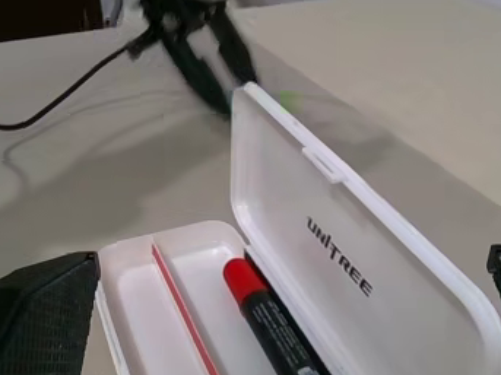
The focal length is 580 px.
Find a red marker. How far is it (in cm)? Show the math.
Location: (294, 359)
Edge pixels: (276, 370), (311, 347)
Span in pixels = √((311 - 276)² + (370 - 347)²) = 42 px
Real span ≈ 2.0 cm
Distance from the camera = focal length × real span / span in pixels = 580 × 2.0 / 42 = 27.6 cm
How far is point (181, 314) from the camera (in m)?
0.300
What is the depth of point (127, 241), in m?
0.329
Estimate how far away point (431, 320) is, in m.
0.199
